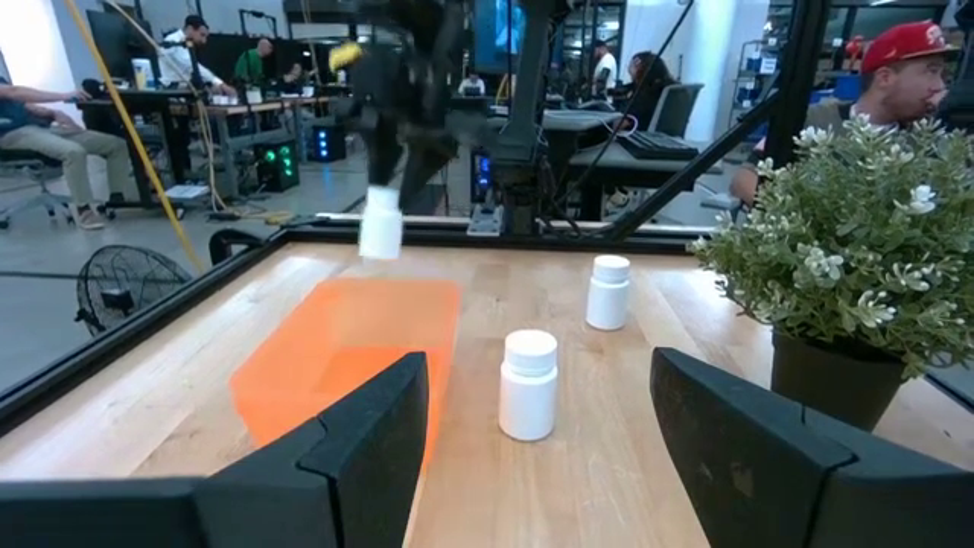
1. If the camera's axes are x right, y down, z forward, what are the coordinates of the bottle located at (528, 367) relative to the camera, in millimeters?
[25, 59, 328]
